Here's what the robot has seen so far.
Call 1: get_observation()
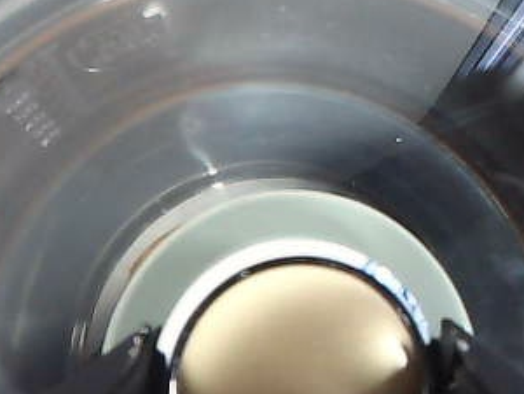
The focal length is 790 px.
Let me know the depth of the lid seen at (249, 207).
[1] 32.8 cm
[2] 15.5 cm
2

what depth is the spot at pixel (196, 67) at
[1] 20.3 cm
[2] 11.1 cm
1

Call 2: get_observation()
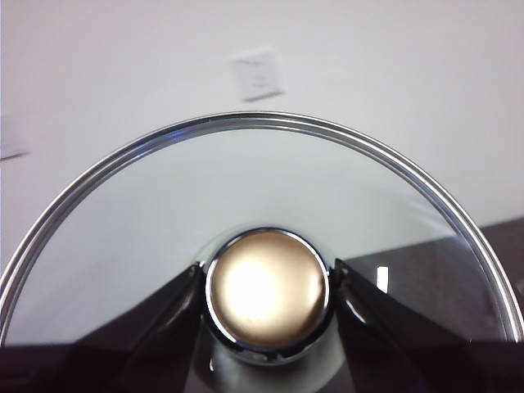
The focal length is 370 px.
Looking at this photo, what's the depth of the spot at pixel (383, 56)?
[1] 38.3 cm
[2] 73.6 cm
2

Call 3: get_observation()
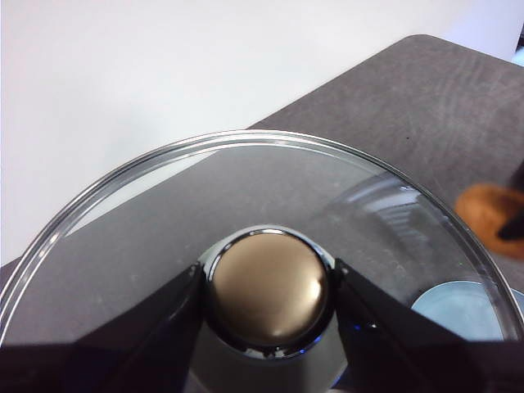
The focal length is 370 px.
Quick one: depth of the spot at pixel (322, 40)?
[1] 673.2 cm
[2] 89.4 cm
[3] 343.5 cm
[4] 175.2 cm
2

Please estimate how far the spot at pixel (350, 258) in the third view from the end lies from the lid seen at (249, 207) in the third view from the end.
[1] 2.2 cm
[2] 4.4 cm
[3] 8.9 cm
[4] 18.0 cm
2

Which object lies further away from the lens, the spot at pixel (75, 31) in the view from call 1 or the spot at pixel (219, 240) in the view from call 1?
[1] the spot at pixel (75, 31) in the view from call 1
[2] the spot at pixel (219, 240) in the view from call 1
1

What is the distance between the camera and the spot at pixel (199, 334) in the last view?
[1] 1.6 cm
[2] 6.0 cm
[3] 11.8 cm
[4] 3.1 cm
3

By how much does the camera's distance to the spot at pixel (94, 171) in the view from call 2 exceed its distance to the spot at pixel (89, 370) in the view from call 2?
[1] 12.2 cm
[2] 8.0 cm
1

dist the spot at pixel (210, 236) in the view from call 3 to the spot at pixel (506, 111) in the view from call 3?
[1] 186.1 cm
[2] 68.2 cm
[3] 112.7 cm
2

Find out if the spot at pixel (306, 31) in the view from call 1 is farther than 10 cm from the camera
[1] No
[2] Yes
2

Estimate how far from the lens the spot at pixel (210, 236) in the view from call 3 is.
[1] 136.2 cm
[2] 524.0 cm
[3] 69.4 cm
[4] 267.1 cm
3

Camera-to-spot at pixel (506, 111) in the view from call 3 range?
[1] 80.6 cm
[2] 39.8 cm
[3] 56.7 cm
1

